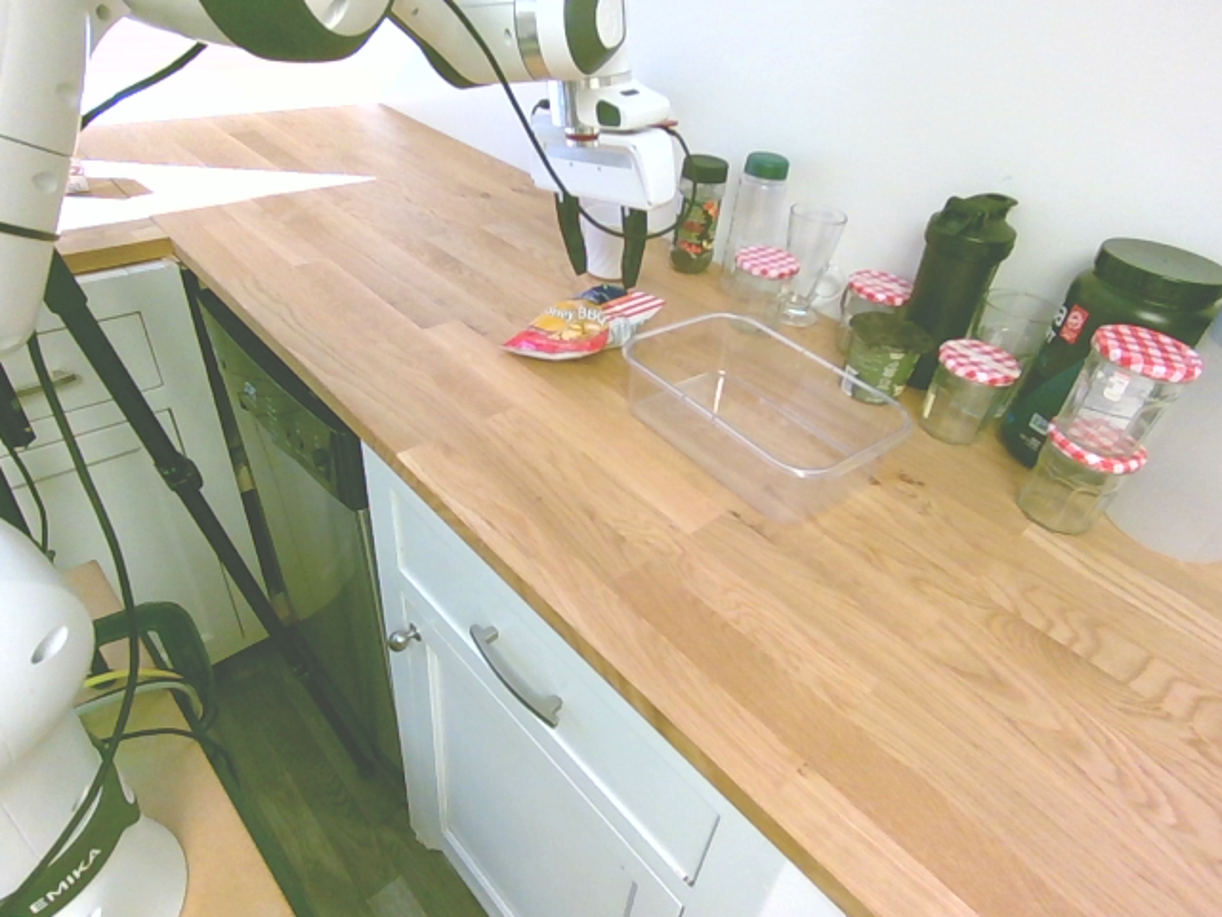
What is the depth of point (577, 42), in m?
0.634
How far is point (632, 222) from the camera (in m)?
0.799
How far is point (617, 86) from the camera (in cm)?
74.1
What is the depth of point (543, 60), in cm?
65.1
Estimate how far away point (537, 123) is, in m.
0.831
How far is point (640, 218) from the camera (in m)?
0.805
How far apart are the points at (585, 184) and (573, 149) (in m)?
0.038
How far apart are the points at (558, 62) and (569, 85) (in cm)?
8.9
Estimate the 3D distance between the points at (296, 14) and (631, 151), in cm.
48.4
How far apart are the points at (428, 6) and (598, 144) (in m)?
0.222
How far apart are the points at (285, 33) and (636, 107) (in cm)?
46.9
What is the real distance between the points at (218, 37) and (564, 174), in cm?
53.0
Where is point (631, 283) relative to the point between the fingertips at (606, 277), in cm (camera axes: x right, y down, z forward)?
2.9, 1.5, -3.5
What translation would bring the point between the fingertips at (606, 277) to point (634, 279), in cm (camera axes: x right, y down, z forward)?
3.3, 1.0, -3.4
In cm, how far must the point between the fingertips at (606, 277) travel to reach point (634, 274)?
5.1
